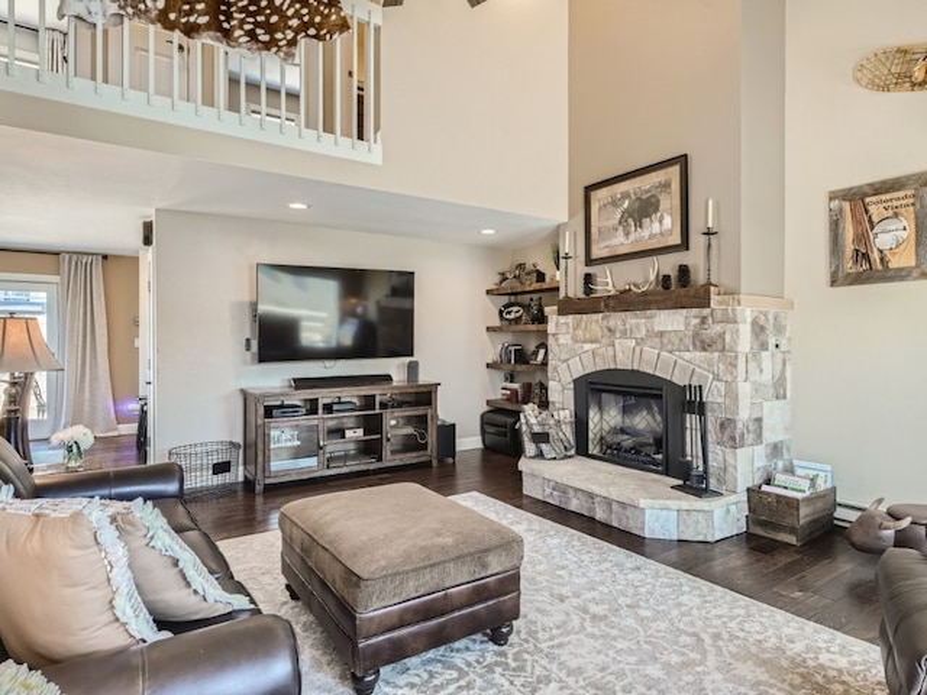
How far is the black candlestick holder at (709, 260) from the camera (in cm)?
364.1
